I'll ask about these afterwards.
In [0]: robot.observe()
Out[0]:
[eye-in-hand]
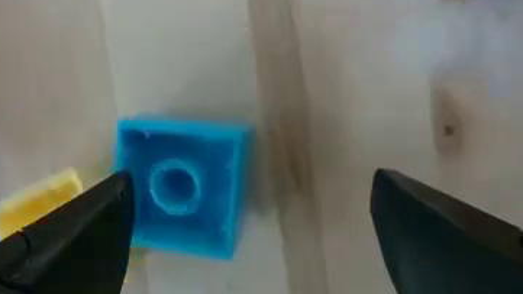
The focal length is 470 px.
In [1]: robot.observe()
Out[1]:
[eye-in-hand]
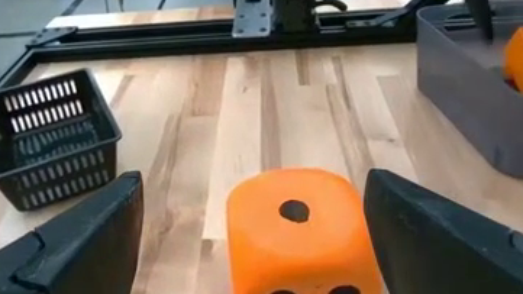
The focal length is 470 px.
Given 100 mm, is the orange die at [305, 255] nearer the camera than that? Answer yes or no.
no
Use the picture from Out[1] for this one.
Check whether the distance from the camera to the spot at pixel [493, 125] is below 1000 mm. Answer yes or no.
yes
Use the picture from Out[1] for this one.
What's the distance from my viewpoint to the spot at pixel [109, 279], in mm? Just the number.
82
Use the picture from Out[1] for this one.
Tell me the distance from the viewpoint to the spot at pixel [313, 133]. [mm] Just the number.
467
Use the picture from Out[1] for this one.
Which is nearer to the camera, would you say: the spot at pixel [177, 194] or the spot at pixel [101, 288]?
spot at pixel [101, 288]
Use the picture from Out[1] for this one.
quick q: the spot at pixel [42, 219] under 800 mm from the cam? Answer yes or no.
yes
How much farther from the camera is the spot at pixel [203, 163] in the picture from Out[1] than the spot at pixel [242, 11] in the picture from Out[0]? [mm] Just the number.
308
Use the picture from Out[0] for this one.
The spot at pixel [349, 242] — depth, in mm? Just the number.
136
